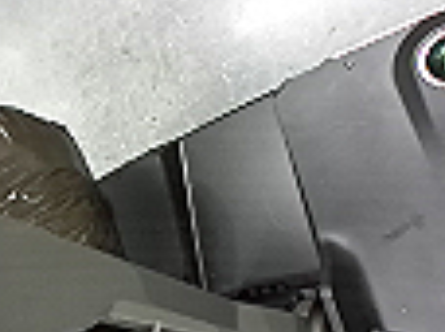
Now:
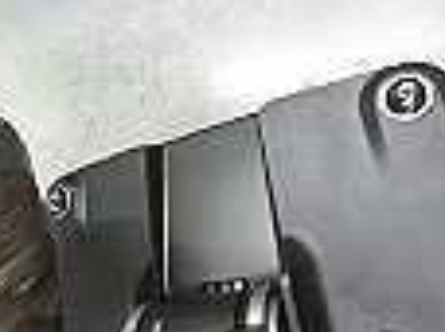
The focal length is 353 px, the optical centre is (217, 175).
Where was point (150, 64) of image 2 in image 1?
[154, 40]
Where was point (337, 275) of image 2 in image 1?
[387, 280]
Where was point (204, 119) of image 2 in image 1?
[221, 91]
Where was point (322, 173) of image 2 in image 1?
[356, 164]
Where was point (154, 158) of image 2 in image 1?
[171, 158]
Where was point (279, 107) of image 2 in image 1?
[296, 87]
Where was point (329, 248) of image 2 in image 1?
[375, 249]
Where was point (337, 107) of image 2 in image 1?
[367, 79]
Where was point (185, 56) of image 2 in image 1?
[189, 24]
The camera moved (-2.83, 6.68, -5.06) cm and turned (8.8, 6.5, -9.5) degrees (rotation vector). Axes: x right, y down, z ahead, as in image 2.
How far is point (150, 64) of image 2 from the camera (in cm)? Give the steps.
Match in image 1: (154, 40)
Lens distortion: small
With the camera's turn undone = (154, 40) rotated by (-8.8, -6.5, 9.5) degrees = (134, 85)
Parallax in y = 85 - 64 = 21 px
Pixels from centre = 85 - 175 = -90 px
Depth = (focal length × move down - pixels from centre × move ahead) / parallax = (353 × 6.68 - (-90) × (-5.06)) / 21 = (2358.04 - 455.4) / 21 = 1902.64 / 21 = 90.6 cm
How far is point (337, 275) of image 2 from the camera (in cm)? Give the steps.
Match in image 1: (387, 280)
Lens distortion: small
With the camera's turn undone = (387, 280) rotated by (-8.8, -6.5, 9.5) degrees = (325, 360)
Parallax in y = 360 - 275 = 85 px
Pixels from centre = 360 - 175 = 185 px
Depth = (focal length × move down - pixels from centre × move ahead) / parallax = (353 × 6.68 - 185 × (-5.06)) / 85 = (2358.04 - (-936.1)) / 85 = 3294.14 / 85 = 38.8 cm
